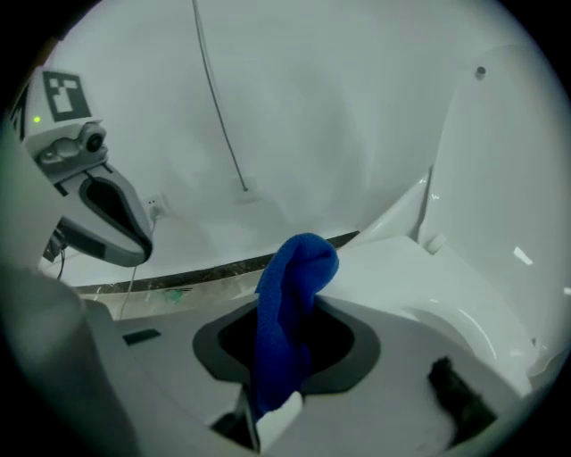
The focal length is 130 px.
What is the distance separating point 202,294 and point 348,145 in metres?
0.936

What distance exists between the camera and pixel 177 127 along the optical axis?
0.281 metres

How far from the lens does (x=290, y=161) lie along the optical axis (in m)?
0.459

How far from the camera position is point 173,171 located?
34.6 cm

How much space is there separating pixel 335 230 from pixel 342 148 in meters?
0.431

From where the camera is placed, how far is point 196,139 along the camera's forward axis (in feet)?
1.062

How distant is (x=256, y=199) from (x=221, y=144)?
0.228m

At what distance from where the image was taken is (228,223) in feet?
1.701

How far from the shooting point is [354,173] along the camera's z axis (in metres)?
0.569

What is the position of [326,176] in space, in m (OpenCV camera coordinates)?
(0.166, -0.215, 0.537)

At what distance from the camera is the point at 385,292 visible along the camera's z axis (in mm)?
114

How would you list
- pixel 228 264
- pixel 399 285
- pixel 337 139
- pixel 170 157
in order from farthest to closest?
pixel 228 264 → pixel 337 139 → pixel 170 157 → pixel 399 285

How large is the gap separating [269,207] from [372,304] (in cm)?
48.3

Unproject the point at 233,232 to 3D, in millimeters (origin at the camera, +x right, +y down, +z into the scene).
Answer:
(-226, 23, 547)

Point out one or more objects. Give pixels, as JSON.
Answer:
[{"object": "cloth", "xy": [291, 294]}, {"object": "seat", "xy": [429, 278]}]

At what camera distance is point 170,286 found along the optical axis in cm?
54.0

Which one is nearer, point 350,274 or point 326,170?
point 350,274
